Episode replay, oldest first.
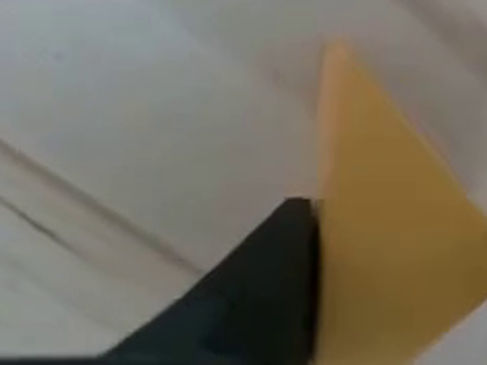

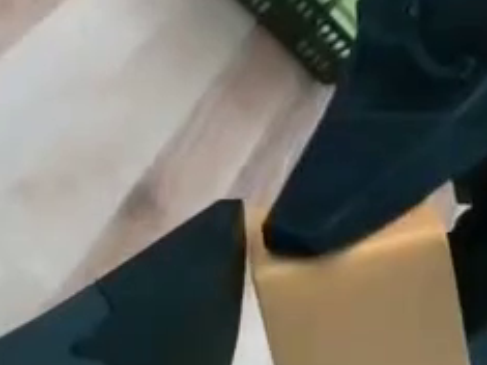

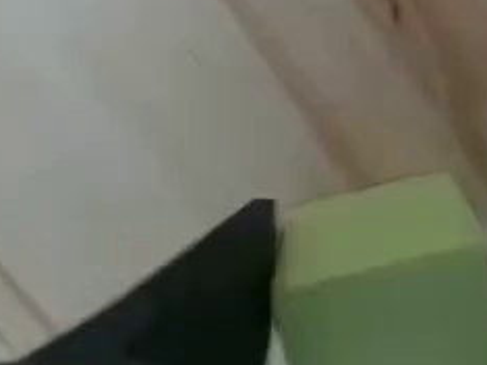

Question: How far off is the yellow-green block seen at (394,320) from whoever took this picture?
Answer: Approx. 8.4 cm

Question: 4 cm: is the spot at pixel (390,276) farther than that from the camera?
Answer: Yes

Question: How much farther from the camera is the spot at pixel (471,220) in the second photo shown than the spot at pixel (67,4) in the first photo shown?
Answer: 5.6 cm

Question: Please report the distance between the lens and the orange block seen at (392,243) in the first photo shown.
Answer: Approx. 9.3 cm

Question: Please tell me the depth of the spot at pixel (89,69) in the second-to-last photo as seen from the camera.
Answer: Approx. 34.8 cm

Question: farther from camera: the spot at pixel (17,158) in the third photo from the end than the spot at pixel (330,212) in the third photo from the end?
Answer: Yes

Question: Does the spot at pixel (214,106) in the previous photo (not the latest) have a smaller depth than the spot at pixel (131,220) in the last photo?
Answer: No

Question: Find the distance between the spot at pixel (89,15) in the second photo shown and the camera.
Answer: Approx. 36.0 cm

